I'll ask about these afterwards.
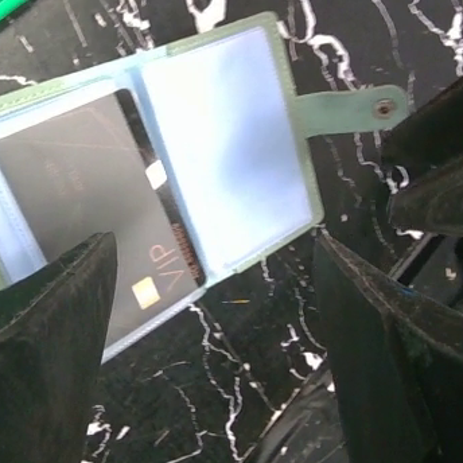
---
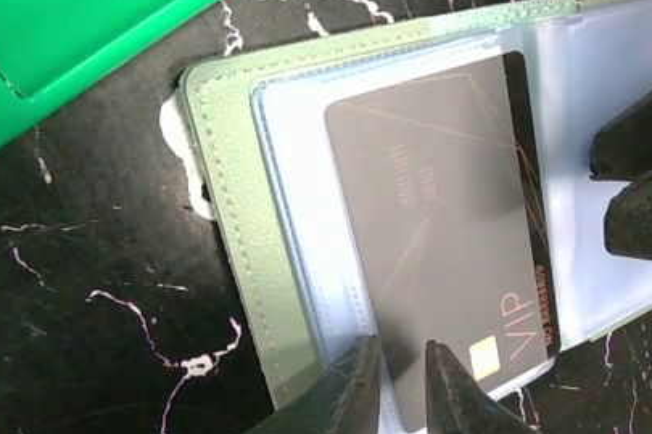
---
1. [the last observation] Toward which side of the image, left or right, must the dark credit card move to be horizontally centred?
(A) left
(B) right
(A)
